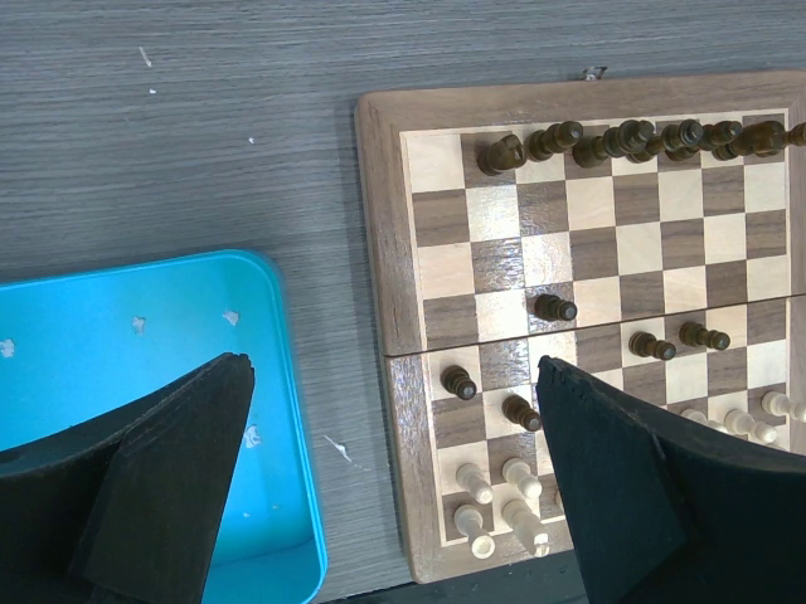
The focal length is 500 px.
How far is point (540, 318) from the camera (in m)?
0.29
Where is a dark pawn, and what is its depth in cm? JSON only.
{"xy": [457, 383], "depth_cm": 26.3}
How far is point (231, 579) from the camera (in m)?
0.28
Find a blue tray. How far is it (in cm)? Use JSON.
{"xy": [79, 355], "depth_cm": 26.6}
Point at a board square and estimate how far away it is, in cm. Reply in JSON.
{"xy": [542, 200], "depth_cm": 28.3}
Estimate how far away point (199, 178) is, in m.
0.27
